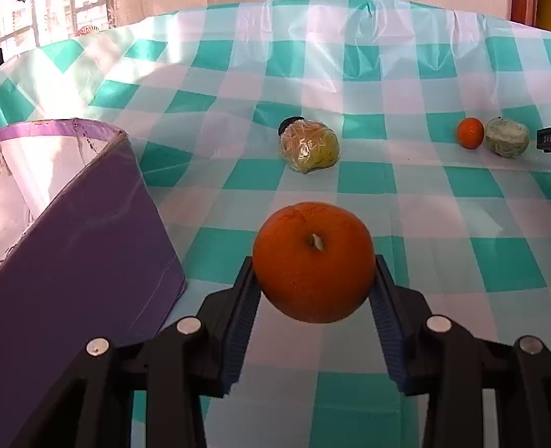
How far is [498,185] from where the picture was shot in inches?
10.50

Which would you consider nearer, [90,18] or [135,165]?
[135,165]

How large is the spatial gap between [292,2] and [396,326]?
46.2 centimetres

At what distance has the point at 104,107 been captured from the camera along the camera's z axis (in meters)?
0.350

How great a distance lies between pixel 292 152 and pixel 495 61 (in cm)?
33.0

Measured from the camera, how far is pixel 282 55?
413mm

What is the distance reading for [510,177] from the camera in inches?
10.78

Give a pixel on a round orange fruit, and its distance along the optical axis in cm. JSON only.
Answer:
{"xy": [313, 261], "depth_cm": 9.8}

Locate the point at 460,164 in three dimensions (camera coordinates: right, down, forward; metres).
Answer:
(0.202, -0.062, 0.303)

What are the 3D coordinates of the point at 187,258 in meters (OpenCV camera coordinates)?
(-0.071, 0.028, 0.247)

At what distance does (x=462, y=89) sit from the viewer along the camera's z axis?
0.354 m

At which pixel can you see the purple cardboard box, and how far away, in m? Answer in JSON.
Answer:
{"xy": [53, 239], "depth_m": 0.109}

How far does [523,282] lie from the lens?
0.592 feet

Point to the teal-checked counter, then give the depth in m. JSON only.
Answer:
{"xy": [368, 96], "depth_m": 0.402}

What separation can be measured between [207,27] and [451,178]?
0.416 meters

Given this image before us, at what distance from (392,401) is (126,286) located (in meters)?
0.156

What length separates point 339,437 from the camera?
5.32 inches

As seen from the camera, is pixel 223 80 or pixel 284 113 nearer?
pixel 284 113

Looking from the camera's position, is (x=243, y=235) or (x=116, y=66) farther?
(x=116, y=66)

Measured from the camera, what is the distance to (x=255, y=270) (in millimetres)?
109
